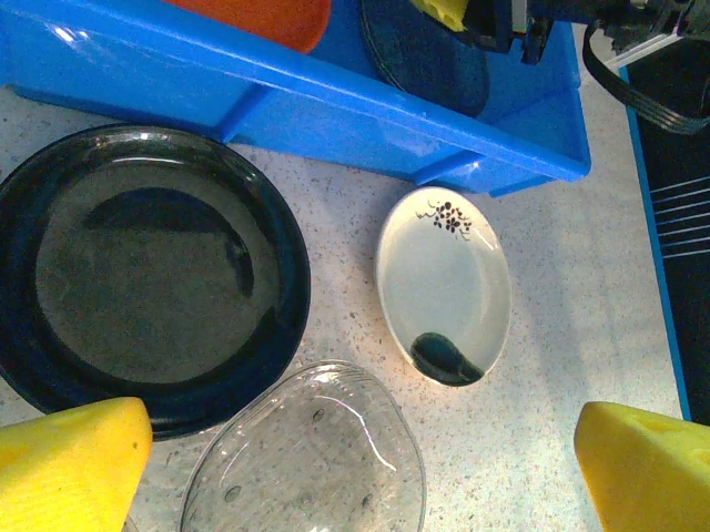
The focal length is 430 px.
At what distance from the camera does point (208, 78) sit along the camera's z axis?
17.8cm

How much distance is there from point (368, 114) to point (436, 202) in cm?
15.1

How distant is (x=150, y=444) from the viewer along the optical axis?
3.77 inches

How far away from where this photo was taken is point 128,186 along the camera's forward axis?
0.21m

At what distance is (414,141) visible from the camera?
0.840 ft

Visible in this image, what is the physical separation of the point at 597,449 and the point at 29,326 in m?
0.20

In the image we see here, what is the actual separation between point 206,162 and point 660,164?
0.76 meters

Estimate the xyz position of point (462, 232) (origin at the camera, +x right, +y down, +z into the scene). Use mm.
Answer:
(91, -28, 365)

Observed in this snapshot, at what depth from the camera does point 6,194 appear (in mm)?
170

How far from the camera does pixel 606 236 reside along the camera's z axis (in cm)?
55.7

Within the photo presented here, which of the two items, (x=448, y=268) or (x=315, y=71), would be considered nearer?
(x=315, y=71)

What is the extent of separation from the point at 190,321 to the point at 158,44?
129 millimetres

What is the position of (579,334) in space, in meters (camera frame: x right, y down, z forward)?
(0.247, 0.076, 0.471)

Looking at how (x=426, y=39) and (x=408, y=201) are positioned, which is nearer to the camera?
(x=408, y=201)

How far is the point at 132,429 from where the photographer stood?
3.45 inches

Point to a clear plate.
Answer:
(306, 454)

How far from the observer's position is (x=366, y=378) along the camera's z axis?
0.929ft

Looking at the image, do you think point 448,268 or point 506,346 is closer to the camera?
point 448,268

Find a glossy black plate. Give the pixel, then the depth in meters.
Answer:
(144, 272), 0.210 meters
